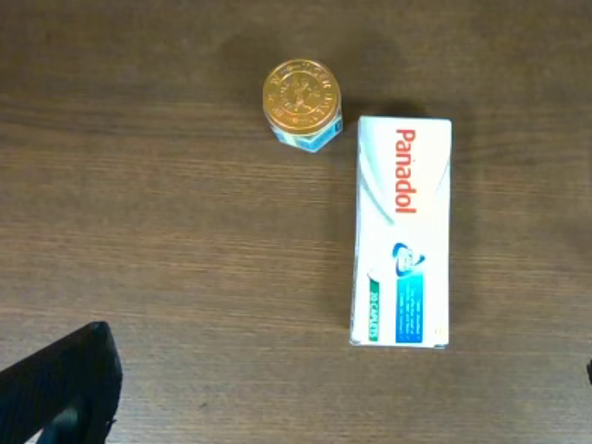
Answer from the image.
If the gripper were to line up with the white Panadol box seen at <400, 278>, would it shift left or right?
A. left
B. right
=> B
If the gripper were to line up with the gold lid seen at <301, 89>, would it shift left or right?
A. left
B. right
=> A
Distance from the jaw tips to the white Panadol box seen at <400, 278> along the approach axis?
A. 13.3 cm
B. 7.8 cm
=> A
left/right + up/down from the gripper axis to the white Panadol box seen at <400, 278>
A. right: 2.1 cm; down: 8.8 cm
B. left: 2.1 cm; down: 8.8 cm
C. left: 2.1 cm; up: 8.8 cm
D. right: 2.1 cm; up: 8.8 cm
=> A
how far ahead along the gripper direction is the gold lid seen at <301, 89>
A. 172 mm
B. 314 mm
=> A
